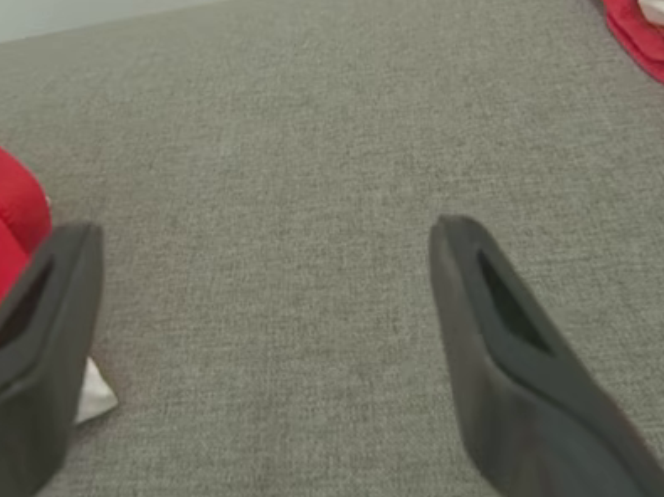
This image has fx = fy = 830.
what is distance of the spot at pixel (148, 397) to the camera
195 mm

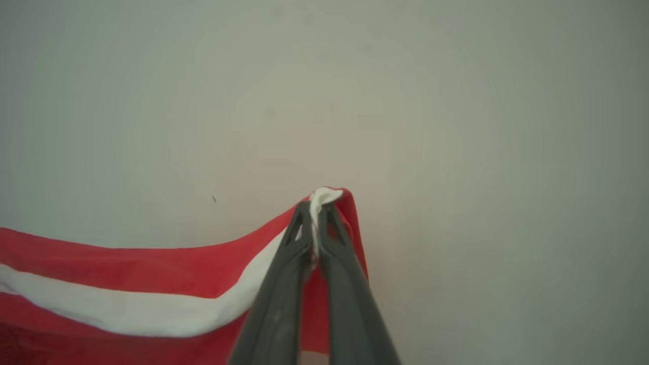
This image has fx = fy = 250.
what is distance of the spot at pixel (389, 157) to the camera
276 mm

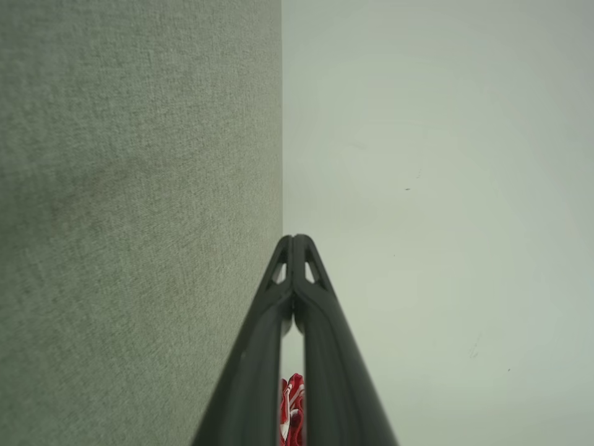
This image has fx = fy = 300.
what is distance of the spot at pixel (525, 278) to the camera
465 mm

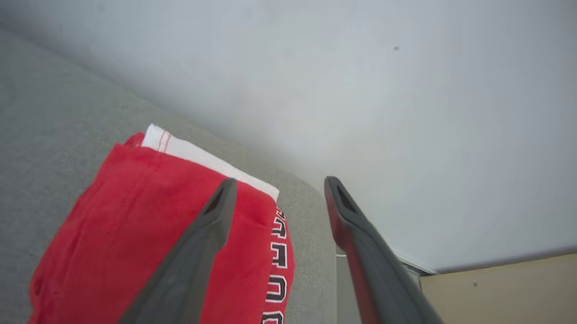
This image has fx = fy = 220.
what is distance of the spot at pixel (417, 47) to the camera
298 mm

